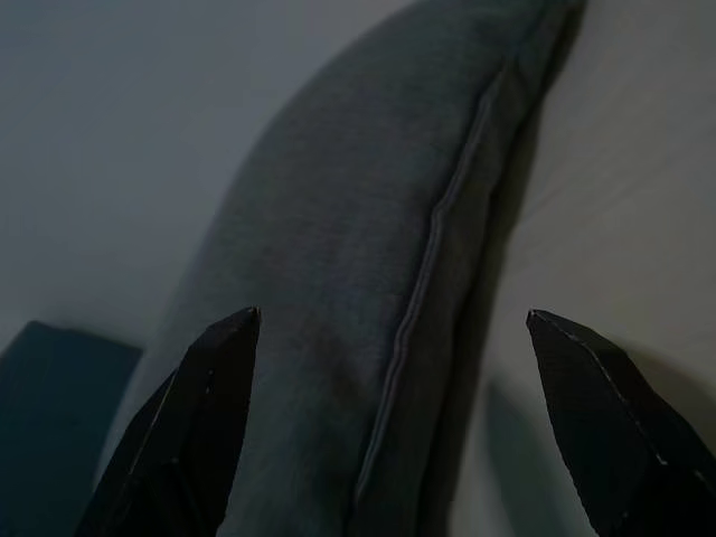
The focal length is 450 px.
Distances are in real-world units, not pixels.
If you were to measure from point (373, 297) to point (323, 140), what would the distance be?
0.09 m

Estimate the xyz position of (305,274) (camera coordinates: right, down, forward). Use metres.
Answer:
(-0.021, 0.005, 0.189)

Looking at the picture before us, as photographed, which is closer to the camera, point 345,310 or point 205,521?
point 205,521

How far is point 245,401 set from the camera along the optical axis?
99 mm

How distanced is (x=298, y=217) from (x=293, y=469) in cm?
10.3

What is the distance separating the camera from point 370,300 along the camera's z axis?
0.583 feet

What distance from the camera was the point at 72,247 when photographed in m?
0.86

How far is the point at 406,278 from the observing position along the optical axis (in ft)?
0.59

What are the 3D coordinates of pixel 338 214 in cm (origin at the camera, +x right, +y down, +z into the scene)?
(-0.8, -2.1, 19.6)

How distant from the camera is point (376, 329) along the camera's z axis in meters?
0.17

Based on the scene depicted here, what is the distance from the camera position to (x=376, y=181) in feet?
0.65

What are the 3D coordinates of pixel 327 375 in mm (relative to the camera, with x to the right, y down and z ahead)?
(-11, 41, 168)

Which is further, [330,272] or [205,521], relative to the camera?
[330,272]

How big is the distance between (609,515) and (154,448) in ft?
0.26

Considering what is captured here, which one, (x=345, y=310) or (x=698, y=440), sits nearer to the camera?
(x=698, y=440)

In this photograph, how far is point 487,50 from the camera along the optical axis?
0.749 ft

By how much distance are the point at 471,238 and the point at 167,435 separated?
16.6 centimetres

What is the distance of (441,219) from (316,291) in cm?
6.1

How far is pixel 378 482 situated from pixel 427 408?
0.117ft

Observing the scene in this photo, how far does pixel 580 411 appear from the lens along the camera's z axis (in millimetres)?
88

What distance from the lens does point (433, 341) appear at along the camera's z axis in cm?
18.5
